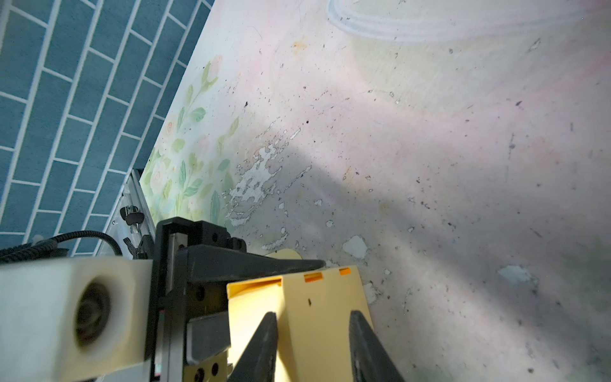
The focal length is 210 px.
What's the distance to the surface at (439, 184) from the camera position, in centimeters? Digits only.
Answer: 15.7
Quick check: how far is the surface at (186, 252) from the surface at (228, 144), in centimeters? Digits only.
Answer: 21.8
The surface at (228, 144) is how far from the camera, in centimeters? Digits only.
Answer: 31.5
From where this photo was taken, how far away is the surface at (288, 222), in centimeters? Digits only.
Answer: 23.2
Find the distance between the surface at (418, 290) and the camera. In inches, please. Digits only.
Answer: 6.1
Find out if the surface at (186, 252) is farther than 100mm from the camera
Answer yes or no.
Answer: yes
